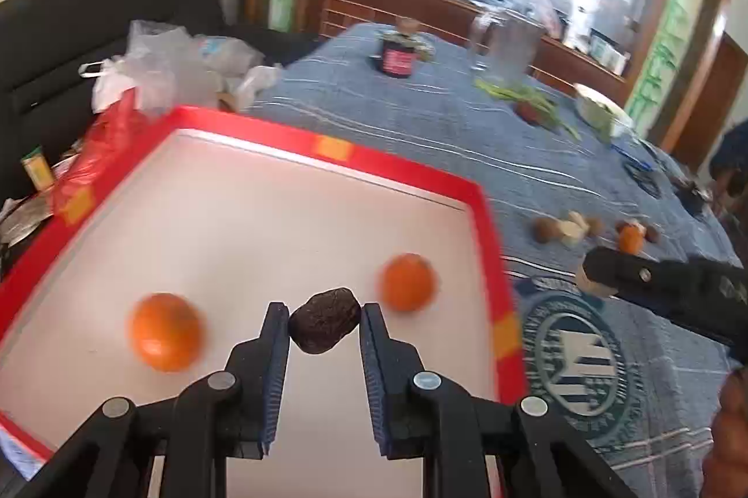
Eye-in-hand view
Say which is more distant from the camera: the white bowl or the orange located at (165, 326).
the white bowl
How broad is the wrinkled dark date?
about 1.7 centimetres
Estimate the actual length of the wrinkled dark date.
about 2.6 centimetres
